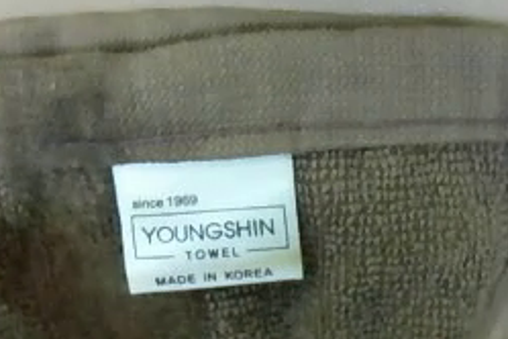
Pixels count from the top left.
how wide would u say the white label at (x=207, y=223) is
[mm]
about 31mm
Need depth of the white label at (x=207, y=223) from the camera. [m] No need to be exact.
about 0.13m
